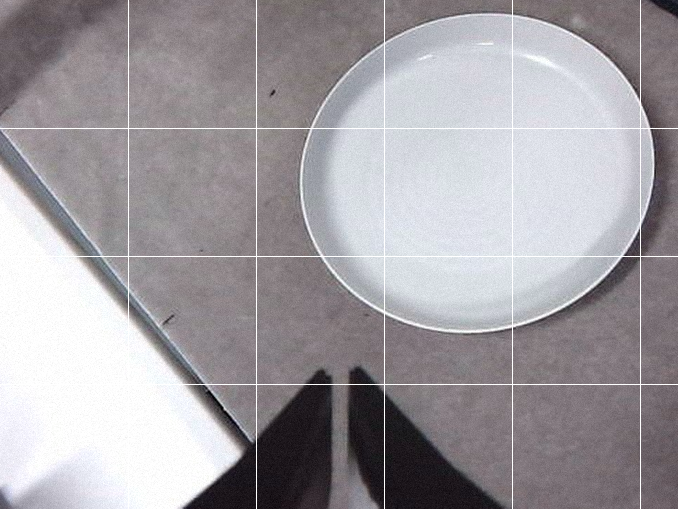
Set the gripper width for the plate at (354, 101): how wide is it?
approximately 18.5 cm
